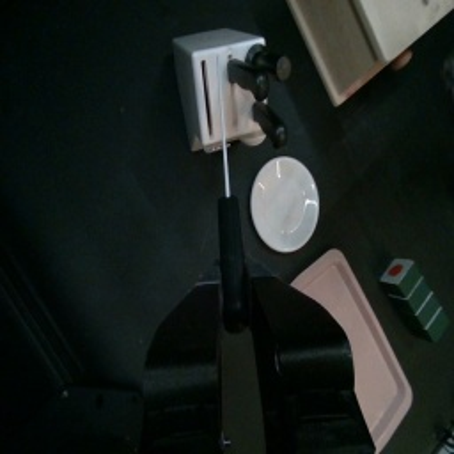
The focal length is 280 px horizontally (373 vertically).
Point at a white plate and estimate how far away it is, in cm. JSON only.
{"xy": [286, 201], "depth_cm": 37.4}
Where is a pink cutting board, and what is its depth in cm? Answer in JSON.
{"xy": [364, 348], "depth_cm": 38.9}
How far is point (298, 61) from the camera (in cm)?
38.3
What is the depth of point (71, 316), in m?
0.337
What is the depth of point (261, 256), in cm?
37.2
